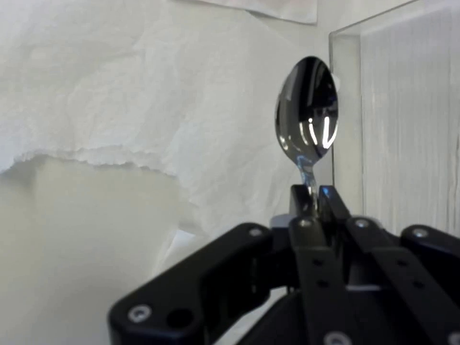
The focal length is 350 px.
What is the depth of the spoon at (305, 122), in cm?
18.6
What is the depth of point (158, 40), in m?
0.238
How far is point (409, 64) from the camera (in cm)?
26.2
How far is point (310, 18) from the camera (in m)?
0.286
